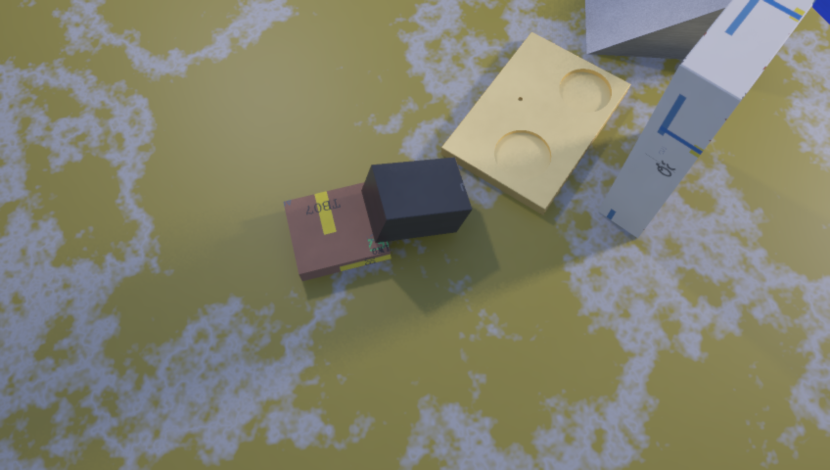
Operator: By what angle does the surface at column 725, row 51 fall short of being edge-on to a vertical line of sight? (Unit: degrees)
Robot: roughly 90 deg
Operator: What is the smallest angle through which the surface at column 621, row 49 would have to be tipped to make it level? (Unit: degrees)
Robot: roughly 90 deg
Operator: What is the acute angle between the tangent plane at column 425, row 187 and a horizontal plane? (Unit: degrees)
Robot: roughly 16 deg
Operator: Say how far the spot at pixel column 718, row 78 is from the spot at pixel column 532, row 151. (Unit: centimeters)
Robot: roughly 22.3 cm
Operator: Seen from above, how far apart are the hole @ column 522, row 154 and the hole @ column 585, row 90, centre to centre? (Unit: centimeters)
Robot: roughly 9.2 cm
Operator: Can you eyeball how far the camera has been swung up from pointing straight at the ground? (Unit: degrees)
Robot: roughly 23 deg
